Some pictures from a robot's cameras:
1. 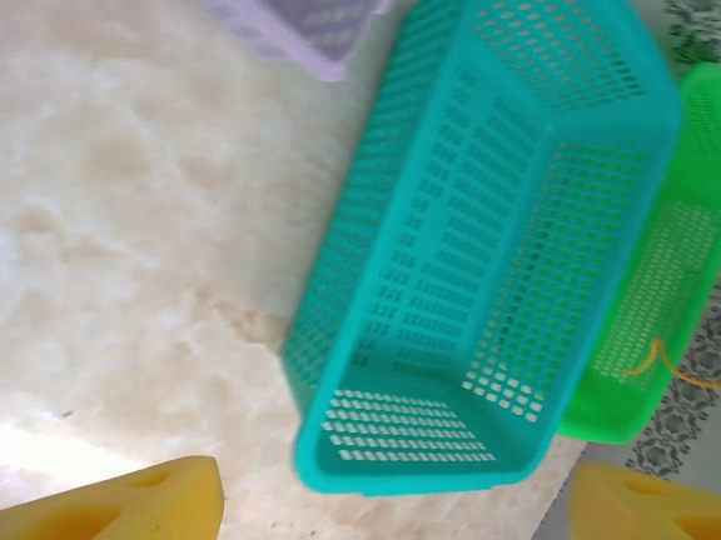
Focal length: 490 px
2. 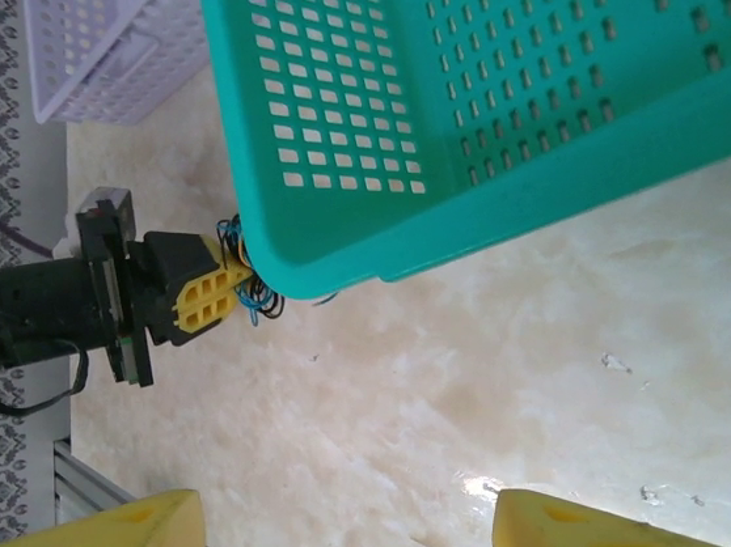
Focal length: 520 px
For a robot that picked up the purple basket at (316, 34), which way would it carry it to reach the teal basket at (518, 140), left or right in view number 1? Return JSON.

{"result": "right"}

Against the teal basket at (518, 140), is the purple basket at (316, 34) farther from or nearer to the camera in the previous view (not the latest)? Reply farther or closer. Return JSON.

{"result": "closer"}

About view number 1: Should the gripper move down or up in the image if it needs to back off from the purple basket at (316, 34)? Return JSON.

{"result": "down"}

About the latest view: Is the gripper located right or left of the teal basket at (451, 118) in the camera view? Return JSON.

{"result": "left"}

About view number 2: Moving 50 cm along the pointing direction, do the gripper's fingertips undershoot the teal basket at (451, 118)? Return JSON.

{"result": false}

